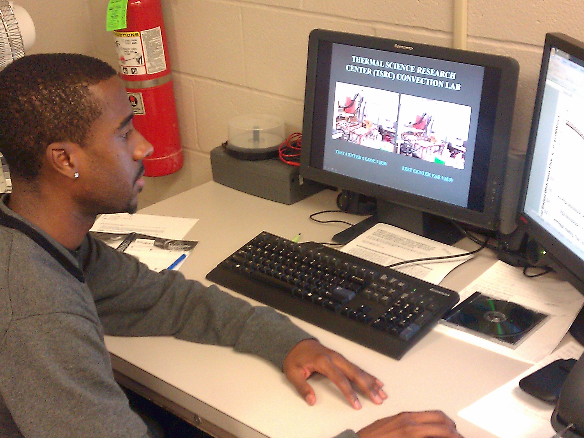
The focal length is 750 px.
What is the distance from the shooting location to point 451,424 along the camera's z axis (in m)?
1.02

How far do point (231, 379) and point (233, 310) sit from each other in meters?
0.14

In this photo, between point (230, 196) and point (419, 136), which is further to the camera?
point (230, 196)

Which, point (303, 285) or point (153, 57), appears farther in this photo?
point (153, 57)

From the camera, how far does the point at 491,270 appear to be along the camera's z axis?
4.82ft

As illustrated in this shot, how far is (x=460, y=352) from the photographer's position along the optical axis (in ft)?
4.02

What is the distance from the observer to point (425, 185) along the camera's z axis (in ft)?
5.10

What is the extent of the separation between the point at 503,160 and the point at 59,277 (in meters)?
0.86

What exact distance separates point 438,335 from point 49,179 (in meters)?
0.69

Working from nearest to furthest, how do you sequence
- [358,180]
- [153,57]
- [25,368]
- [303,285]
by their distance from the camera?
[25,368] < [303,285] < [358,180] < [153,57]

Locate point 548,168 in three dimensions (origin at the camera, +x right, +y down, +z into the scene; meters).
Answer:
(0.46, -0.09, 1.35)

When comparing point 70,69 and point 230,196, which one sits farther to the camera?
point 230,196

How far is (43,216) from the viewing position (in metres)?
1.11

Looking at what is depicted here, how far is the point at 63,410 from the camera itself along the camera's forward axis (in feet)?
3.11

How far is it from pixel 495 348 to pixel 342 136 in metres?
0.63

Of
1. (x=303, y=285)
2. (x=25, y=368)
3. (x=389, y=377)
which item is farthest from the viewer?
(x=303, y=285)

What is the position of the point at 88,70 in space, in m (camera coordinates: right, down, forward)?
(-0.30, -0.22, 1.09)

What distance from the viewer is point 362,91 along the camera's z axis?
63.3 inches

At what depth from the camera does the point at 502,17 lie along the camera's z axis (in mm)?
1500

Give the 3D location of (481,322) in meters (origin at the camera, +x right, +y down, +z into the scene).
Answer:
(0.32, 0.18, 1.28)

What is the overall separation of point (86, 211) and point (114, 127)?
0.46 feet

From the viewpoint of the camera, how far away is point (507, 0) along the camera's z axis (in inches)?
58.2

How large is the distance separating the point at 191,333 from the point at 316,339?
0.23 meters
